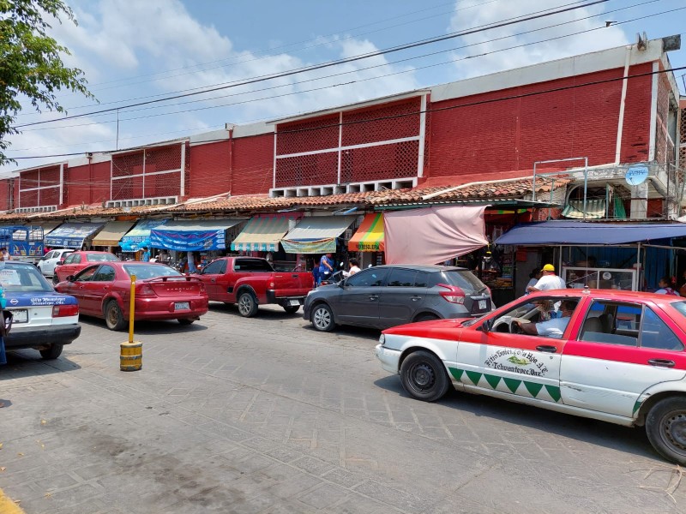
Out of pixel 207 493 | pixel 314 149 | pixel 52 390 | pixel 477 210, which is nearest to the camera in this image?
pixel 207 493

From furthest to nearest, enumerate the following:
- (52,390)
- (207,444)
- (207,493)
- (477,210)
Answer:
(477,210) > (52,390) > (207,444) > (207,493)

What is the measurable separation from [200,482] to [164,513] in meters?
0.45

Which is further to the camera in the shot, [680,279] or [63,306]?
[680,279]

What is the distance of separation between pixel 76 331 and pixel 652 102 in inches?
567

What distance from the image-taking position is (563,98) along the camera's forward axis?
14641mm

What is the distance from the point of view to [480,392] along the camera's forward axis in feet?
18.4

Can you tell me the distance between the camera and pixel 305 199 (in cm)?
1870

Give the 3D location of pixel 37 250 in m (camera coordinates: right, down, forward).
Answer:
(-17.31, -0.36, 28.05)

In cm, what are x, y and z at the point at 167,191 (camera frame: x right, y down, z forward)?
(-959, -359, 2708)

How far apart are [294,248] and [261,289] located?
4.49 metres

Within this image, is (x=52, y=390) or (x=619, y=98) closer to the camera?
(x=52, y=390)

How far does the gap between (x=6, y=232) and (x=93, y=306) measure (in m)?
21.6

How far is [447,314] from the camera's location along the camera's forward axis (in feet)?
29.2

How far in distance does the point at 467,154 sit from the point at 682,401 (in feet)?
43.5

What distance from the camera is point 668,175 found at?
12633 millimetres

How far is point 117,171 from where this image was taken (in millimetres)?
30359

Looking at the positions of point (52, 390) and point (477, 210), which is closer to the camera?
point (52, 390)

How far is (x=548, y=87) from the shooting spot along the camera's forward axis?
14.9 m

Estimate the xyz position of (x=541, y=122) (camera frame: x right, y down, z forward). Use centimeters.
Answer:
(600, -408, 1496)

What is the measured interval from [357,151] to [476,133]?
4708mm

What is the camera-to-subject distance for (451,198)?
1291 centimetres

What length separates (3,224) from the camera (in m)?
35.4
